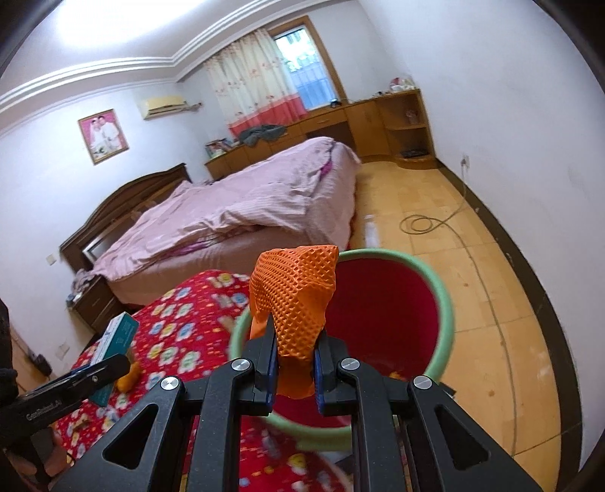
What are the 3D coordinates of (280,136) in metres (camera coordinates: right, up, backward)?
(-0.226, 1.656, -2.869)

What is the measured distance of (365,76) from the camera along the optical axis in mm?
2326

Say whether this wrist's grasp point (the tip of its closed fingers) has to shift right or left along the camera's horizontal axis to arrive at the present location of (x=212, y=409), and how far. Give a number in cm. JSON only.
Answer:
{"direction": "left", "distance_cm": 2.5}

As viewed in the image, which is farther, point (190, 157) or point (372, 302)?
point (190, 157)

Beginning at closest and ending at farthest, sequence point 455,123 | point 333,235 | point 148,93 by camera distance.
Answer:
point 333,235 < point 455,123 < point 148,93

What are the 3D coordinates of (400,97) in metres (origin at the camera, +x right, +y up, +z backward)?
(1.053, 1.647, -1.797)

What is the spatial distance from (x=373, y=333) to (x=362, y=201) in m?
1.667

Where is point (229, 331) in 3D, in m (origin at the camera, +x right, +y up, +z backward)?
(-0.107, -0.116, -0.351)

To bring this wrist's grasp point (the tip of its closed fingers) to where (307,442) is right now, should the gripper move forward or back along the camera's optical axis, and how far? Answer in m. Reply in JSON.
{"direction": "forward", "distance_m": 0.029}

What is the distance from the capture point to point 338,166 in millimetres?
1426

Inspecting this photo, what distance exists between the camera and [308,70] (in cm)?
261.1

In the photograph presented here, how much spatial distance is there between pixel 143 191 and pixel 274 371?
298.2cm

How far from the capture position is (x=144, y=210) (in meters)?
2.229

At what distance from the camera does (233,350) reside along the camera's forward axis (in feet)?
0.807

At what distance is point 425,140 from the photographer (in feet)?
6.304

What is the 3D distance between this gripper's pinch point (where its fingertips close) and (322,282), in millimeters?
36

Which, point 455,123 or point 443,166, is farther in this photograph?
point 443,166

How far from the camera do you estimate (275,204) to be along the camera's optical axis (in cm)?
81.4

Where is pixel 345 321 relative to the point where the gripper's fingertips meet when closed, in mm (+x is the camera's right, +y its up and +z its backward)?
(78, -65, -239)

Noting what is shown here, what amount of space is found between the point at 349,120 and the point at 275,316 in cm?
301.4

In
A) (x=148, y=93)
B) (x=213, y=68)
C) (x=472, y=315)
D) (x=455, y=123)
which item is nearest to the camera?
(x=472, y=315)

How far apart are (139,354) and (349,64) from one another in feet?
11.644

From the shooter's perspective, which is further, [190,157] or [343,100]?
[190,157]

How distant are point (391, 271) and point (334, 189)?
940 millimetres

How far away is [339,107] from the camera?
2.436 metres

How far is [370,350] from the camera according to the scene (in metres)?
0.387

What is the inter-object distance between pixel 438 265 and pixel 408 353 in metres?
0.802
